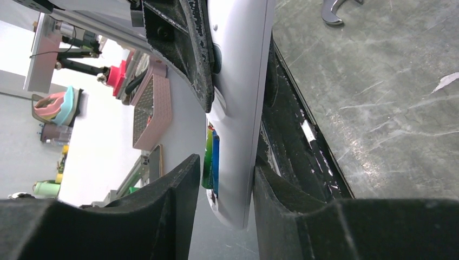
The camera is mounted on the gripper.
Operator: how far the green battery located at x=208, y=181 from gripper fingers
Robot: 0.7 inches
